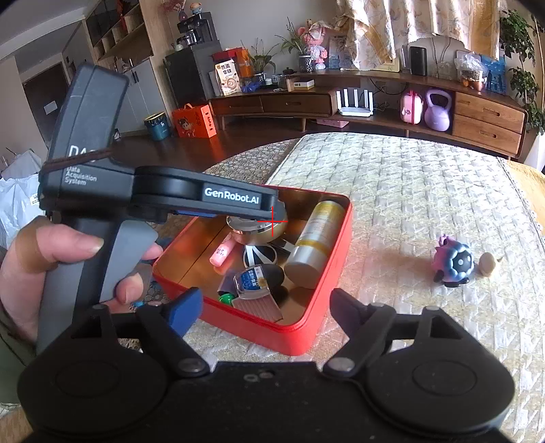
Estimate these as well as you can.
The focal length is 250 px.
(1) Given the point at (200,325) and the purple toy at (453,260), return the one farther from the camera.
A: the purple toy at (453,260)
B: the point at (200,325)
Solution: B
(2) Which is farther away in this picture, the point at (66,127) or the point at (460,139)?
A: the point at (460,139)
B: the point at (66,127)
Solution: A
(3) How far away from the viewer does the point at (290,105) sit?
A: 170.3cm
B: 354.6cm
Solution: A
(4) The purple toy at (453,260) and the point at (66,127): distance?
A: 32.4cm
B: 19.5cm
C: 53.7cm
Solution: A
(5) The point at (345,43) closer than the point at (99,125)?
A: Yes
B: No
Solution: B
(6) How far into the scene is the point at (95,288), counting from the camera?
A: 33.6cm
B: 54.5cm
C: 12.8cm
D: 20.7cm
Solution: C
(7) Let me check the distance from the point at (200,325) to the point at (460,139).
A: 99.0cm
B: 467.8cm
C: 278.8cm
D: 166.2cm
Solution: D
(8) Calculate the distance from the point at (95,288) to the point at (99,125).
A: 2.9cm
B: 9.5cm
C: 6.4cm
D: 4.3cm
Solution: B
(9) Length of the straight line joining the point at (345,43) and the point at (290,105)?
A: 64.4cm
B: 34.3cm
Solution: A
